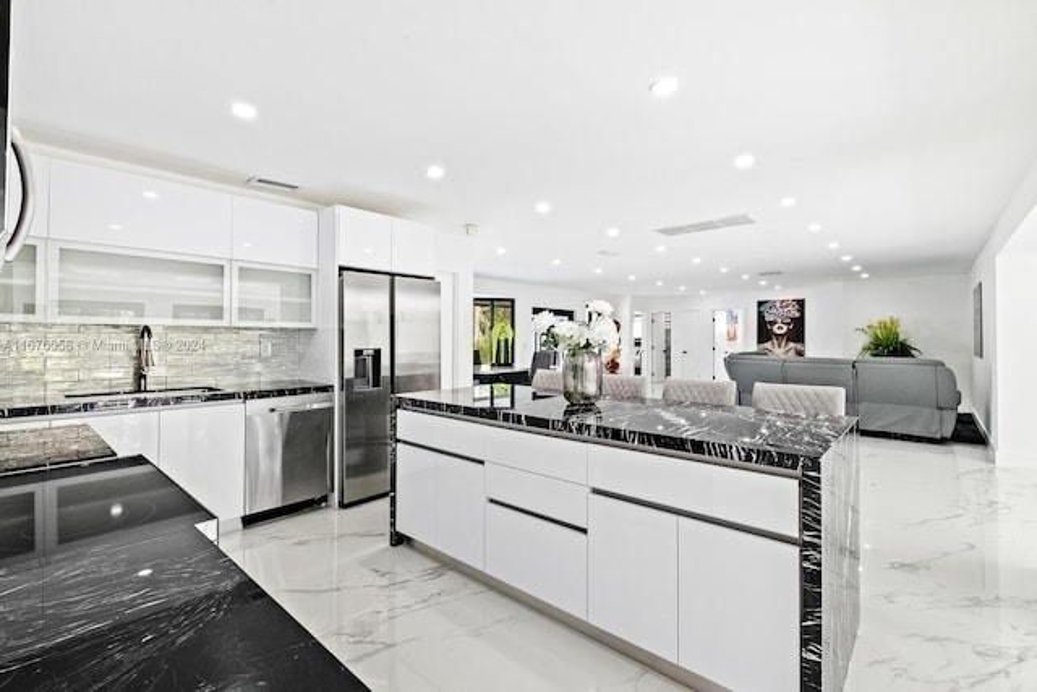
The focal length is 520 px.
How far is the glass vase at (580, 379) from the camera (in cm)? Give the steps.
Edge pixels: (582, 350), (582, 409)
Actual size ≈ 29.6 cm
Size in pixels = 409 - 350 = 59 px
Depth = focal length · actual size / size in pixels = 520 · 29.6 / 59 = 260.9 cm
